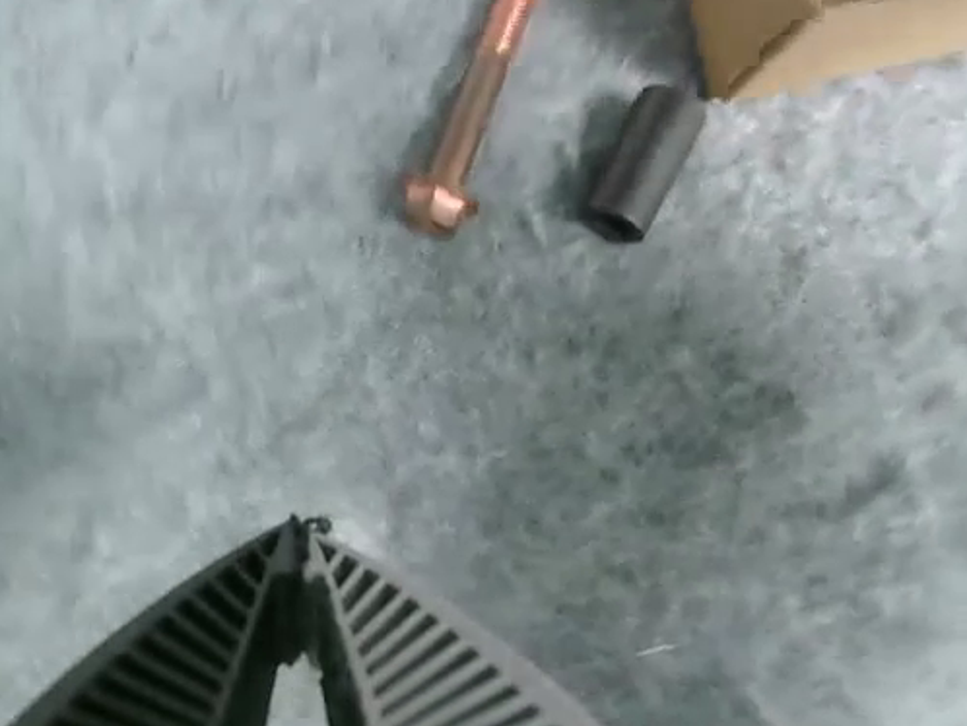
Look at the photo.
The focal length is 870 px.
- I'm curious how wide the black sleeve at [639, 162] is.
- 0.015 m.
